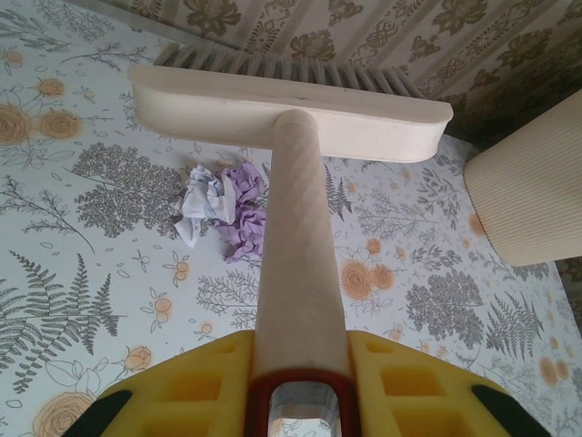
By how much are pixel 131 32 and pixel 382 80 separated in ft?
1.06

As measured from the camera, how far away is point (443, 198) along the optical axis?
0.55 meters

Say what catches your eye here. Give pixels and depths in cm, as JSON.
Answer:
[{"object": "cream brush", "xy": [291, 108], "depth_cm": 15.2}]

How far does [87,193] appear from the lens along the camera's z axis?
0.988ft

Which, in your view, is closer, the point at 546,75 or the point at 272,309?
the point at 272,309

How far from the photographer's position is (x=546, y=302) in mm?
591

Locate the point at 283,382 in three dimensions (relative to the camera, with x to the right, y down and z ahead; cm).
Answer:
(-0.2, 3.3, 7.1)

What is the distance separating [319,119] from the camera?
15.6 cm

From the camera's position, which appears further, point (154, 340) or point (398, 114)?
point (154, 340)

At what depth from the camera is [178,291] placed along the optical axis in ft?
1.01

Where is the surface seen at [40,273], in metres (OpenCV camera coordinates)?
(-0.192, 0.041, 0.265)

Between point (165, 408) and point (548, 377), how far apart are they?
25.35 inches

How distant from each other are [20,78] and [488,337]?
61.3cm

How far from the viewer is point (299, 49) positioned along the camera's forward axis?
483 millimetres

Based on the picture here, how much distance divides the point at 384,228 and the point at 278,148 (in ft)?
1.16

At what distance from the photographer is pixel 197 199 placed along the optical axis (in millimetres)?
324

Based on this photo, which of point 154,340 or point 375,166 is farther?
point 375,166

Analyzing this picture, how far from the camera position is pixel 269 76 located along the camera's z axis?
0.562ft
